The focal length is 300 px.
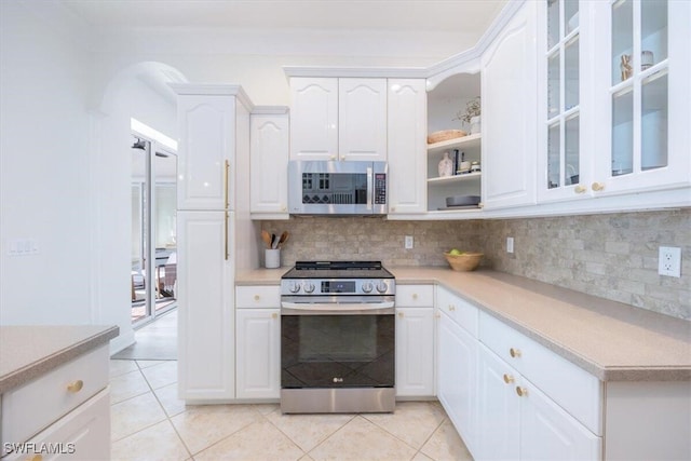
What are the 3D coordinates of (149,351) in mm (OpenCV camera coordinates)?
(-1993, 1230, 3021)

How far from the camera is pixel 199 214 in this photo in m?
2.02

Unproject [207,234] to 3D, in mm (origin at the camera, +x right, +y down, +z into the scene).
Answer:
(-935, 29, 2018)

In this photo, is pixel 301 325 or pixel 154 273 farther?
pixel 154 273

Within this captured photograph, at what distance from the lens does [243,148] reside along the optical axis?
222cm

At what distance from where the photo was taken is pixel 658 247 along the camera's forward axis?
1187mm

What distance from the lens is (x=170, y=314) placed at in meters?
4.34

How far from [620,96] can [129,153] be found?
3.80 metres

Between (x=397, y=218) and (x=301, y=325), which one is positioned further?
(x=397, y=218)

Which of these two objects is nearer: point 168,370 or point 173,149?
point 168,370

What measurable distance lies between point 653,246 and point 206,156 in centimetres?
241

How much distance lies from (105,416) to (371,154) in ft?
6.76

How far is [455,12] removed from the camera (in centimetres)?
236

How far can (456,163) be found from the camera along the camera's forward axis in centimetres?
235

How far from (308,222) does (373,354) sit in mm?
1222

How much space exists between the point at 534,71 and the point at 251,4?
2093 mm

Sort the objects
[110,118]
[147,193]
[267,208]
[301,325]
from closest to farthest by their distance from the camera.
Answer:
[301,325]
[267,208]
[110,118]
[147,193]

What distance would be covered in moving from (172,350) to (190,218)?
1.84 meters

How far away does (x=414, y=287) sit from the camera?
6.75 feet

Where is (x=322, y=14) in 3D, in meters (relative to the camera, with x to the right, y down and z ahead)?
(-0.19, -1.73, 2.38)

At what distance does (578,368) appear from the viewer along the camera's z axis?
0.83 meters

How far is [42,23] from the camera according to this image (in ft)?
7.06

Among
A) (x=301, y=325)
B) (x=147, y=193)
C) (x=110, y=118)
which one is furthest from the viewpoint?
(x=147, y=193)
